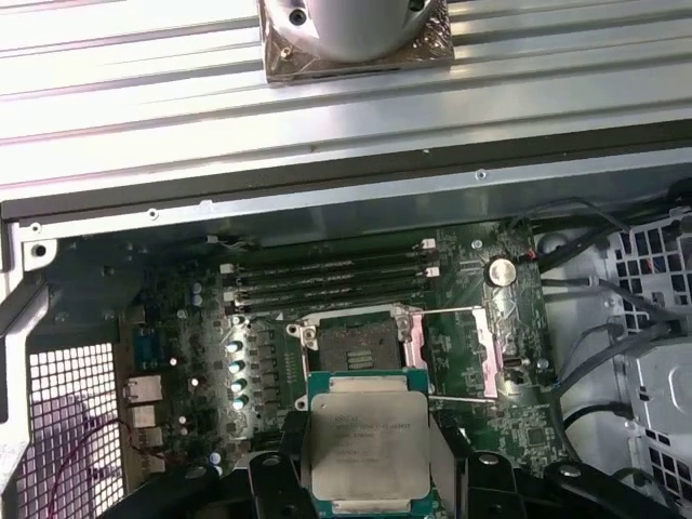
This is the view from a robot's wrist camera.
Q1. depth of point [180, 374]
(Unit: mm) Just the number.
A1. 317

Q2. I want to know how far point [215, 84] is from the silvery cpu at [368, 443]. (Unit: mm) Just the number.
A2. 325

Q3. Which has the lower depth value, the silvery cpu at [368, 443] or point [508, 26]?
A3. silvery cpu at [368, 443]

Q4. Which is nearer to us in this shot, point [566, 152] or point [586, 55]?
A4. point [566, 152]

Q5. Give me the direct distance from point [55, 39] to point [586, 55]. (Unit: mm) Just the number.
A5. 455

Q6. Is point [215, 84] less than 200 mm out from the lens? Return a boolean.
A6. False

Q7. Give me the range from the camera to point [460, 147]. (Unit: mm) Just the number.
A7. 179

